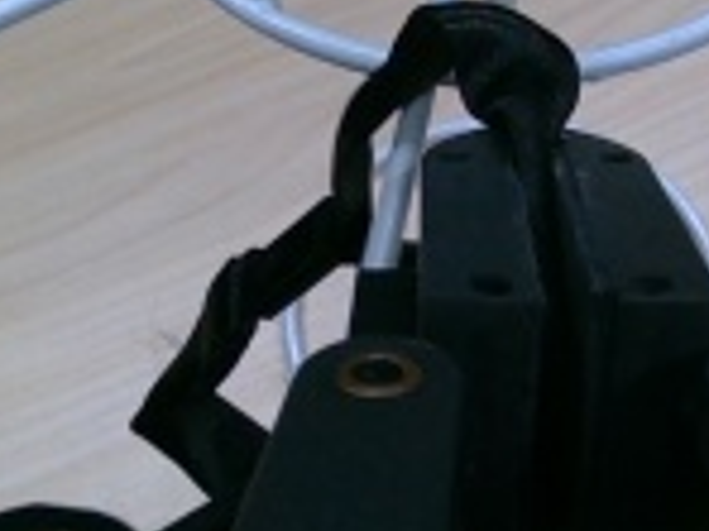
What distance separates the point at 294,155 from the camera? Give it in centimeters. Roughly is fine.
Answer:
36 cm
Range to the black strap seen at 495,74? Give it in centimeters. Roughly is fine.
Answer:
12 cm
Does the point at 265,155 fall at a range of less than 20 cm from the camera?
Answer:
nope
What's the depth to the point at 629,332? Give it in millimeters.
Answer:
83 mm
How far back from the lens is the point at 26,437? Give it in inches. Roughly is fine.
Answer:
13 in
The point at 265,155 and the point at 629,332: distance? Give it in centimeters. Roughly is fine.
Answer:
29 cm
